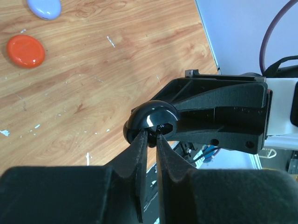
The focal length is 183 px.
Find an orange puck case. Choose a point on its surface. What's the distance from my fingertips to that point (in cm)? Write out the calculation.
Where the fingertips would meet: pixel (151, 136), depth ≈ 14.9 cm
Orange puck case: pixel (25, 50), depth ≈ 26.8 cm
Forward = object depth - fingertip depth = 26.8 - 14.9 = 11.9 cm
Right of the fingertips ≈ -18.7 cm
Down from the fingertips ≈ -11.2 cm
Total distance = √(forward² + right² + down²) = √(11.9² + (-18.7)² + (-11.2)²) = 24.8 cm
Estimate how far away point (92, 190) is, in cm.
3.1
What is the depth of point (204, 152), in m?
0.58
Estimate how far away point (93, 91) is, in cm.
35.6
